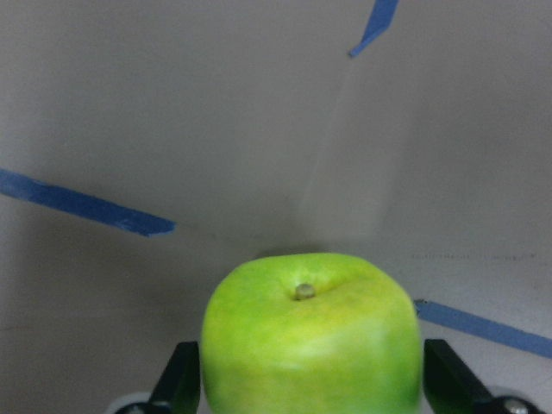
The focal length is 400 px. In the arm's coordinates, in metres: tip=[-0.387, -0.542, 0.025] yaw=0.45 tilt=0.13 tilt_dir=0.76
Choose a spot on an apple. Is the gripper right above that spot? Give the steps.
Apple: at (310, 337)
Where the gripper would land: (309, 352)
Error right in the picture: about -0.005 m
Error up in the picture: about 0.019 m
Picture right, in the arm's axes = (cos(yaw), sin(yaw)) = (cos(0.45), sin(0.45)) = (0.900, 0.435)
Picture up, in the arm's axes = (-sin(yaw), cos(yaw)) = (-0.435, 0.900)
Move = error right * picture right + error up * picture up = -0.005 * (0.900, 0.435) + 0.019 * (-0.435, 0.900) = (-0.013, 0.015) m
Goal = tip + move = (-0.387, -0.542) + (-0.013, 0.015) = (-0.400, -0.527) m
Distance to move = sqrt((-0.013)^2 + 0.015^2) = 0.01985 m
Lined up (within 0.02 m)? 0.01985 < 0.02, so yes
